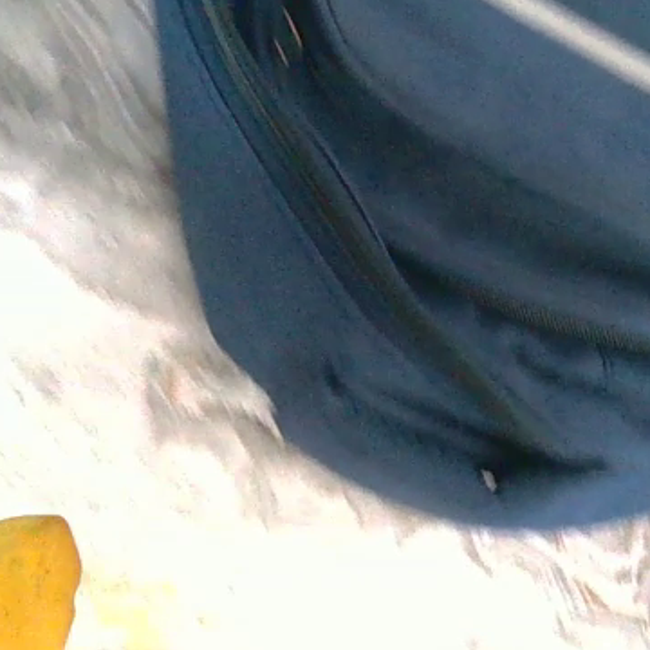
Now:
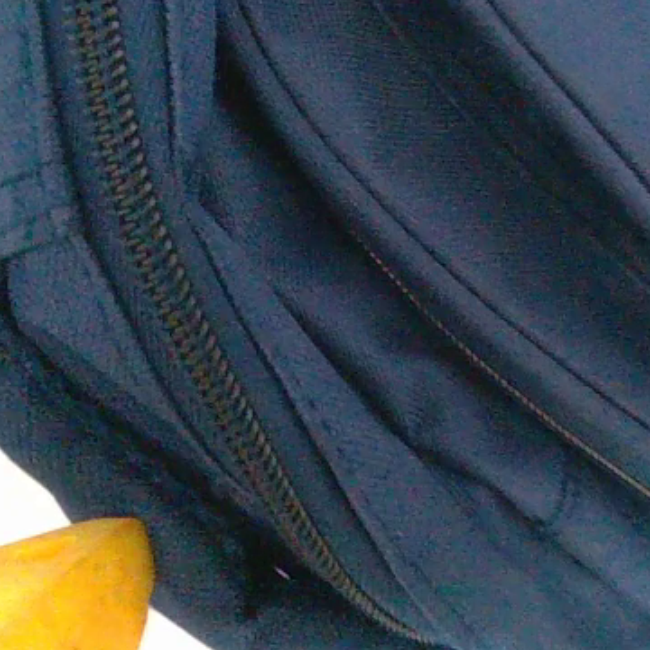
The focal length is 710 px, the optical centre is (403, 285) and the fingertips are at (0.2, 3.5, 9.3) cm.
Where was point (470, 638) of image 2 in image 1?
[600, 450]
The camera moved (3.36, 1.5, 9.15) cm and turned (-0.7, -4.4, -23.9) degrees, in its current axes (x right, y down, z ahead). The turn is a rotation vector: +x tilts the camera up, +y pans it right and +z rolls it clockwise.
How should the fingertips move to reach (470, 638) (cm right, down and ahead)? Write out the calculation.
In image 1: (600, 450)
Lens distortion: small
Corrected for the turn = (600, 450) rotated by (0.7, 4.4, 23.9) degrees = (573, 522)
Disparity in y = 522 - 638 = -116 px
Pixels from centre = 522 - 285 = 237 px
Depth = (focal length × move down - pixels from centre × move ahead) / disparity = (710 × 1.5 - 237 × 9.15) / (-116) = (1065 - 2168.55) / (-116) = -1103.55 / (-116) = 9.5 cm
Right of the camera = (x - centre x) × depth / focal length = (470 - 403) × 9.5 / 710 = 0.9 cm
Down from the camera = (y - centre y) × depth / focal length = (638 - 285) × 9.5 / 710 = 4.7 cm
Offset = (right, down, depth) - fingertips = (0.9, 4.7, 9.5) - (0.2, 3.5, 9.3) = (0.7, 1.2, 0.2) cm
Is that point where the fingertips would close? maybe
